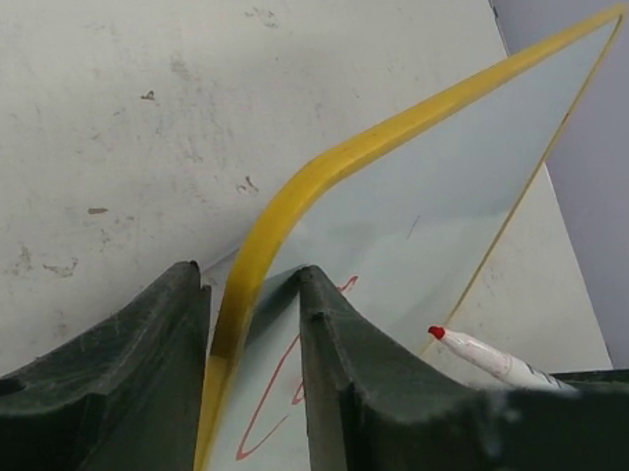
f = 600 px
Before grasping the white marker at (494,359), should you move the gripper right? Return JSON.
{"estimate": true}
